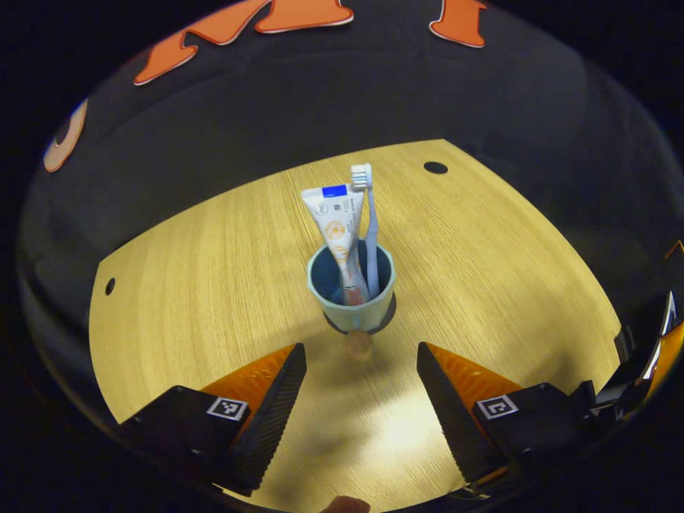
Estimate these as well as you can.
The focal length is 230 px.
1. the depth at the desktop located at [511, 285]?
26.6 centimeters
2. How far back from the spot at pixel [459, 405] is the spot at pixel [398, 228] along the optical axis?
28.3 centimeters
3. What depth would a depth sensor at the camera report for the spot at pixel [249, 320]?
28.3 centimeters
4. Estimate the depth separation of the spot at pixel [268, 118] relative to the spot at pixel [550, 273].
5.5 centimeters
5. please estimate depth for the spot at pixel [298, 129]
36.0 centimeters
6. How far into the scene is the spot at pixel [280, 278], counting from the camera?
31.5 centimeters
7. Find the real distance, not the image one, between the spot at pixel [280, 278] and the desktop located at [511, 285].
34.0 centimeters
8. How far is the spot at pixel [249, 320] to the spot at pixel [398, 228]?
27.1 centimeters
